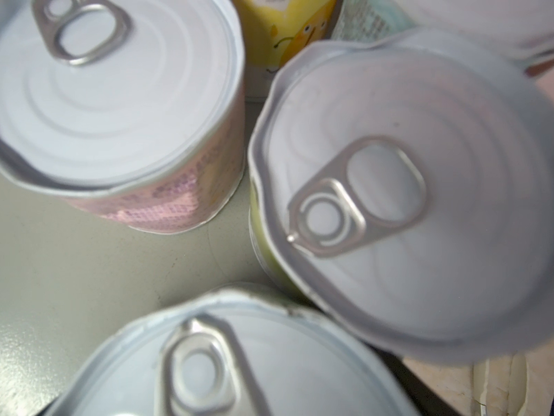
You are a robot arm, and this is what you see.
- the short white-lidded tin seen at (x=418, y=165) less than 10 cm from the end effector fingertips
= Yes.
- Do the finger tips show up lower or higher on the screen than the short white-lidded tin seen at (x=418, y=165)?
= Lower.
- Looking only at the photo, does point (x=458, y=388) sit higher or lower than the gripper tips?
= Lower.
